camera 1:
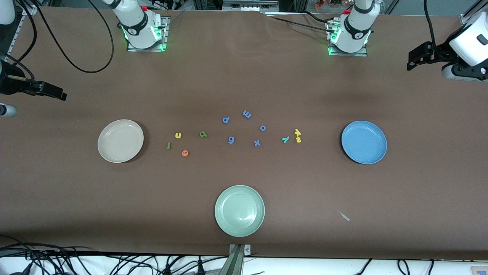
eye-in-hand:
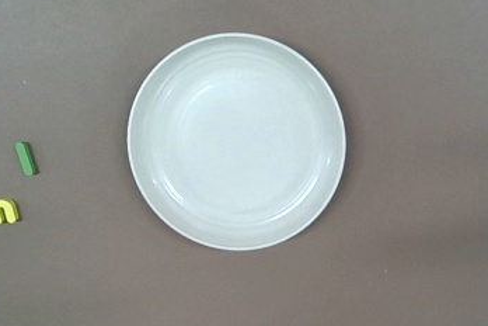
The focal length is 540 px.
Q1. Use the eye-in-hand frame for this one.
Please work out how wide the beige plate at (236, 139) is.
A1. 20.1 cm.

